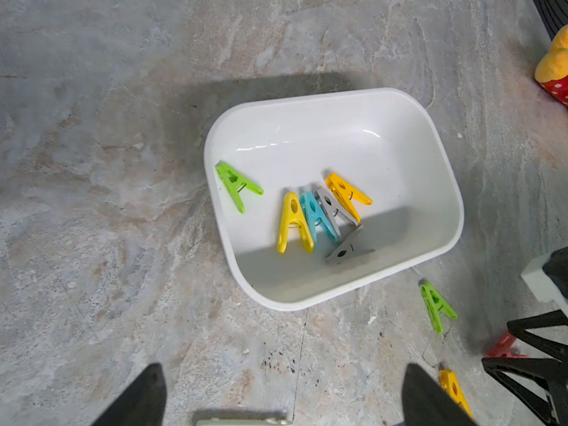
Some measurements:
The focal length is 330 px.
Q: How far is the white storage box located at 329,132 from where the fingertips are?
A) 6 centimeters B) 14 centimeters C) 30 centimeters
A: C
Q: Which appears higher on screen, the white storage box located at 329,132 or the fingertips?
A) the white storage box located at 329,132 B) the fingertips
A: A
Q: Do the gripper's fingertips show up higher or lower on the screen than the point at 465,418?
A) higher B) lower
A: A
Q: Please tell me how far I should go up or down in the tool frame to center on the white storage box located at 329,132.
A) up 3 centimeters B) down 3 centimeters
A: B
